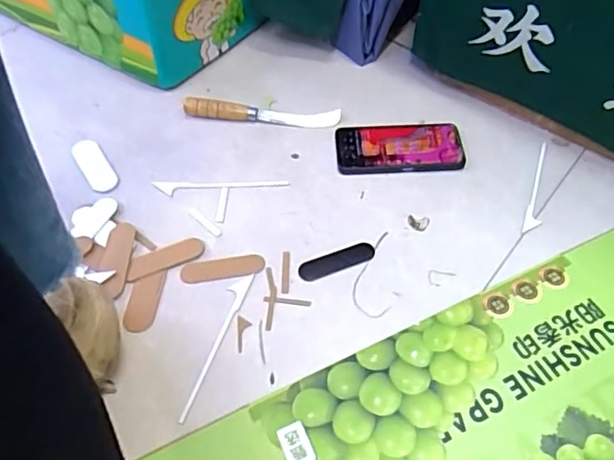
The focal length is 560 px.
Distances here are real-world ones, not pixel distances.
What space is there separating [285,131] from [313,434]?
393mm

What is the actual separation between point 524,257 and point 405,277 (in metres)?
0.140

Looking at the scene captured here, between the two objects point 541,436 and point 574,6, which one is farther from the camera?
point 574,6

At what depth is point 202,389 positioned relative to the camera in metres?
0.555

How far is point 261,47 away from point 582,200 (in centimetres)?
50.9

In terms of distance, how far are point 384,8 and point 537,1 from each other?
0.749ft

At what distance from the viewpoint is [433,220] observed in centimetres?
65.9

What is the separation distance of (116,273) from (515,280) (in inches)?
16.83

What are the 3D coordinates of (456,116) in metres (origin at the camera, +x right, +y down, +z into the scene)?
(0.206, -0.156, 0.746)

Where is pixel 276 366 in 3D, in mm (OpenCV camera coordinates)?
(-28, 133, 566)

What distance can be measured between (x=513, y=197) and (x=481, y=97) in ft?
0.565

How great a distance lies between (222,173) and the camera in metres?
0.713

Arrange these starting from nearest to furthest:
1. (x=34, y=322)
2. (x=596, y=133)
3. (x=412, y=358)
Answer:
(x=34, y=322) → (x=412, y=358) → (x=596, y=133)

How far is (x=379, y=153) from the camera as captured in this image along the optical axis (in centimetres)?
70.8

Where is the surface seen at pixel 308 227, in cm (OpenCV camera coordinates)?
(0.3, -0.4, 65.6)

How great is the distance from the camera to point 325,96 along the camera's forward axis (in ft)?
2.531

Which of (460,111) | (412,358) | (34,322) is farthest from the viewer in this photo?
(460,111)

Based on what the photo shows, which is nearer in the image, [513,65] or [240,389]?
[240,389]

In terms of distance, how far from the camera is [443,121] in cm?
74.2

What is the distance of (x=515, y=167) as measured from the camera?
27.13 inches

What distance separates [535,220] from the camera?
64.9 centimetres

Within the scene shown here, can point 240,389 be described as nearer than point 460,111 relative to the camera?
Yes

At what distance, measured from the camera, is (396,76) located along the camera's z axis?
2.651 ft
